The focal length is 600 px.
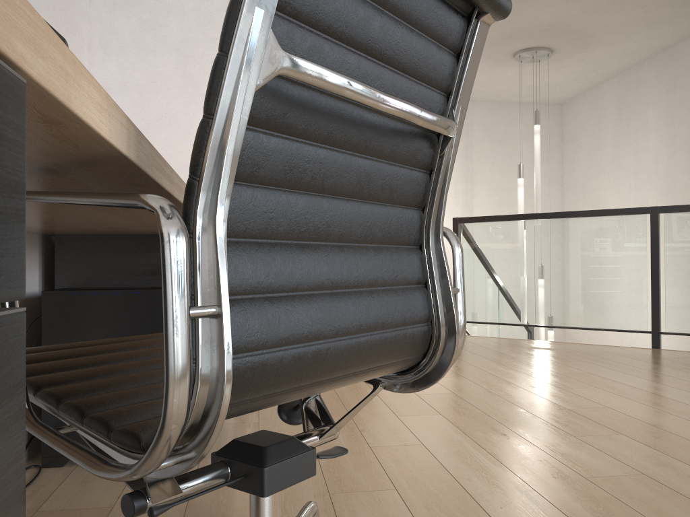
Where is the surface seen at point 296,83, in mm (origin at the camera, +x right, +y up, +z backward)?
(-52, 189, -643)

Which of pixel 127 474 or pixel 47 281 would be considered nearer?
pixel 127 474

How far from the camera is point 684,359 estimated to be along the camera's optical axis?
371 cm

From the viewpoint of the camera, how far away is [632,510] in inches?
56.9

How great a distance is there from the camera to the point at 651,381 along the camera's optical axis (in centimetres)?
303

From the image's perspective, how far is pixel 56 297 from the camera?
5.84ft

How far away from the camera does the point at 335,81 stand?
0.60 meters

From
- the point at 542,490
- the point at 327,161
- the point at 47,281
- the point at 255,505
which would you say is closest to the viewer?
the point at 327,161

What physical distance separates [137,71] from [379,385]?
7.18 ft

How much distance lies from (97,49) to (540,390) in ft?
8.34

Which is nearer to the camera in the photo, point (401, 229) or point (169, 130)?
point (401, 229)

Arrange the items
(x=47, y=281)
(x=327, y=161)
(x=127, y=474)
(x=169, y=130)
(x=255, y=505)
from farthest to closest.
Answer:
(x=169, y=130), (x=47, y=281), (x=255, y=505), (x=327, y=161), (x=127, y=474)

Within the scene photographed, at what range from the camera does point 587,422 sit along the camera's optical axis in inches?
88.7

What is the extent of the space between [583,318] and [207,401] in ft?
14.5

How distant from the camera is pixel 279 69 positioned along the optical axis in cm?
58

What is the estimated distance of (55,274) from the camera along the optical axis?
199 cm

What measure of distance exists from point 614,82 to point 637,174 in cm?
116

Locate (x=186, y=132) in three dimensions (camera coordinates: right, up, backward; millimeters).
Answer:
(-707, 563, -2675)

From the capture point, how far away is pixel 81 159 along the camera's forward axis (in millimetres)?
608

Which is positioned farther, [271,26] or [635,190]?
[635,190]

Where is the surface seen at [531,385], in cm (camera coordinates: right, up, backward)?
(92, -63, -295)

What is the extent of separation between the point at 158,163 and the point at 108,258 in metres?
1.36

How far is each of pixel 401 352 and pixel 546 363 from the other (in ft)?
9.87
